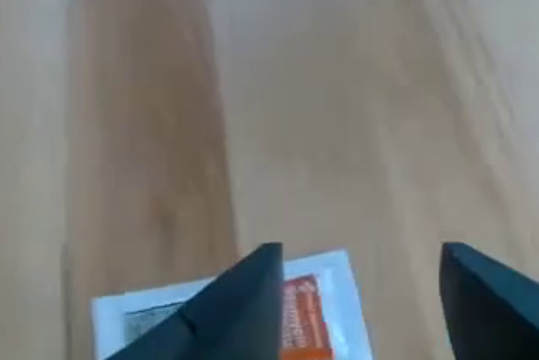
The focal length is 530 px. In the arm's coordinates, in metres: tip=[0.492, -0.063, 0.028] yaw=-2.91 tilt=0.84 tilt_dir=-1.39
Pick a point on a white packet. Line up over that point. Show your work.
White packet: at (326, 354)
Going straight down, the gripper lands at: (348, 299)
Offset right in the image ≈ -0.005 m
Offset up in the image ≈ -0.014 m
Image right, in the arm's axes = (cos(yaw), sin(yaw)) = (cos(-2.91), sin(-2.91)) = (-0.973, -0.230)
Image up, in the arm's axes = (-sin(yaw), cos(yaw)) = (0.230, -0.973)
Move = offset right × image right + offset up × image up = -0.005 × (-0.973, -0.230) + (-0.014) × (0.230, -0.973) = (0.002, 0.015) m
New position = tip + move = (0.492, -0.063) + (0.002, 0.015) = (0.494, -0.048) m
Distance to move = √(0.002² + 0.015²) = 0.015 m
Lined up already (within 0.02 m)? 0.015 < 0.02, so yes
